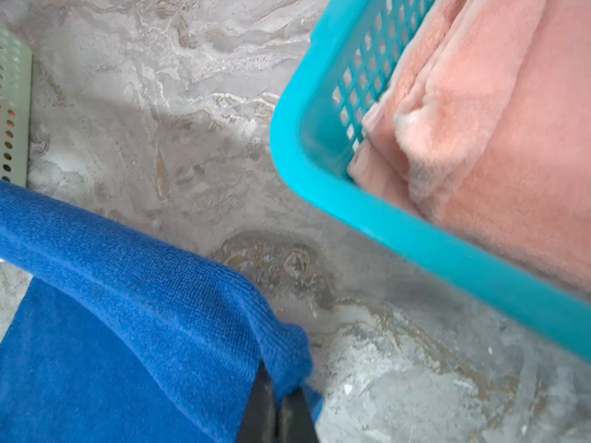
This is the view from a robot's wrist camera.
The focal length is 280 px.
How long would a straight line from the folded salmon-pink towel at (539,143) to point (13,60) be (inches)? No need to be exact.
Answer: ~22in
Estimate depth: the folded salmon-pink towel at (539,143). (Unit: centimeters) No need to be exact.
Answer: Looks like 17cm.
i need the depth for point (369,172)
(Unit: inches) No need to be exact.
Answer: Looks like 7in.
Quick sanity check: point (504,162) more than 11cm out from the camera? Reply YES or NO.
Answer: YES
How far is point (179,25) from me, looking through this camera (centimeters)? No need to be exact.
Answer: That's 30cm.
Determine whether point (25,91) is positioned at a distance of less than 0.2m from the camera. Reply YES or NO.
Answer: NO
